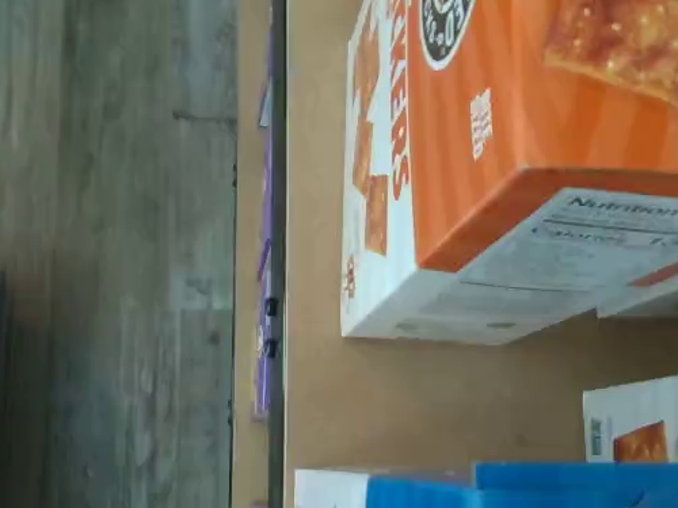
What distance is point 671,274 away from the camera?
21.7cm

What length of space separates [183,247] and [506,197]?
93.7 centimetres

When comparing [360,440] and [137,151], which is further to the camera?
[137,151]

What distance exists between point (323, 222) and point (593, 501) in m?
0.241

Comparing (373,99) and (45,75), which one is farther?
(45,75)

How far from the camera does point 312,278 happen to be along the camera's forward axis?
35.1 centimetres

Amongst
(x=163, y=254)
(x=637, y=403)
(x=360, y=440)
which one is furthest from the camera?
(x=163, y=254)

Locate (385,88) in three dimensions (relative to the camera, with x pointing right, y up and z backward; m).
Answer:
(0.015, 0.054, -0.269)

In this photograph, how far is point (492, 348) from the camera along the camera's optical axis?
0.355 meters

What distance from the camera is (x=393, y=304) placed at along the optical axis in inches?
10.69

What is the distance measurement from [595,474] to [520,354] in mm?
228

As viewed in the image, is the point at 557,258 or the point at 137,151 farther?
the point at 137,151

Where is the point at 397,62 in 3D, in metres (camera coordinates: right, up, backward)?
(0.018, 0.059, -0.254)

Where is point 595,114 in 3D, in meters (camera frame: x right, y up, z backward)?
(0.047, 0.026, -0.150)

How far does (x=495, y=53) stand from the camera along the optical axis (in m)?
0.166

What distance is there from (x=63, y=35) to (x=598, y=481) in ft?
3.659

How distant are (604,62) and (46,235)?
98.4 cm

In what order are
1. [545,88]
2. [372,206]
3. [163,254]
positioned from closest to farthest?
[545,88] < [372,206] < [163,254]

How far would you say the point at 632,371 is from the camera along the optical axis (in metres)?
0.361

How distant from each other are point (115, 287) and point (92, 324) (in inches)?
2.07

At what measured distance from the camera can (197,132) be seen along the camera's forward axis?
111.2cm

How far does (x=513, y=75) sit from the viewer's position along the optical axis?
156mm

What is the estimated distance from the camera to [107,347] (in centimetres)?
102.2
